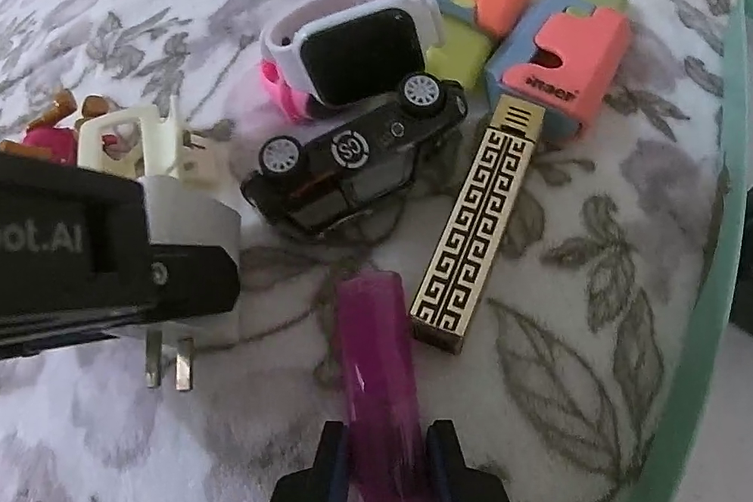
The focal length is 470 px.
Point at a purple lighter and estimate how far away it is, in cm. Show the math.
Pixel: (387, 409)
Endpoints: (347, 424), (419, 415)
Apparent size = sqrt((419 - 347)**2 + (424 - 415)**2) = 73 px
True size ~ 1.9 cm
Distance from the camera = focal length * true size / apparent size = 470 * 1.9 / 73 = 12.2 cm
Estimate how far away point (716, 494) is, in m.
0.104
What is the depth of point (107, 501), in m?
0.130
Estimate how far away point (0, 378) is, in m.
0.151
